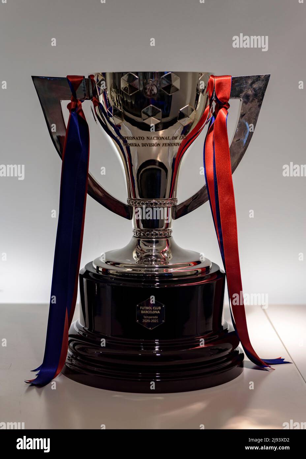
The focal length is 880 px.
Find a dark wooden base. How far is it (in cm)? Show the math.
Position in the image: (153, 339)
Edges: (69, 334), (237, 337)
Size in pixels = sqrt((237 - 69)**2 + (337 - 334)**2) = 168 px
Physical size ~ 29.0 cm
Depth = focal length * physical size / size in pixels = 880 * 29.0 / 168 = 151.9 cm
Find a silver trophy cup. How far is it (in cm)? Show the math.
Position in the image: (152, 266)
Edges: (149, 71), (149, 390)
Size in pixels = 390 - 71 = 319 px
Physical size ~ 56.0 cm
Depth = focal length * physical size / size in pixels = 880 * 56.0 / 319 = 154.5 cm
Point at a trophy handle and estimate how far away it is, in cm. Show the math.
Position in the image: (241, 135)
Edges: (175, 219), (267, 74)
Size in pixels = sqrt((267 - 175)**2 + (219 - 74)**2) = 172 px
Physical size ~ 32.1 cm
Depth = focal length * physical size / size in pixels = 880 * 32.1 / 172 = 164.2 cm
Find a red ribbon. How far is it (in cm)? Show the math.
Position in the image: (227, 208)
Edges: (210, 77), (254, 362)
Size in pixels = sqrt((254 - 210)**2 + (362 - 77)**2) = 288 px
Physical size ~ 51.1 cm
Depth = focal length * physical size / size in pixels = 880 * 51.1 / 288 = 156.1 cm
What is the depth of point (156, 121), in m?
1.533
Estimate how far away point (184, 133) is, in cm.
157.5
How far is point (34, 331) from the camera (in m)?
1.834
